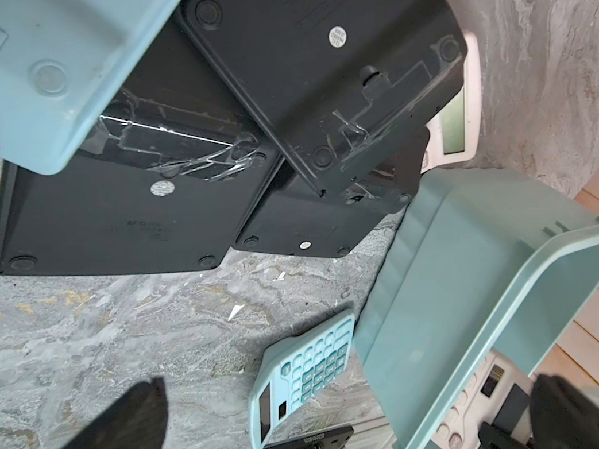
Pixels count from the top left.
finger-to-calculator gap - 34.5 cm
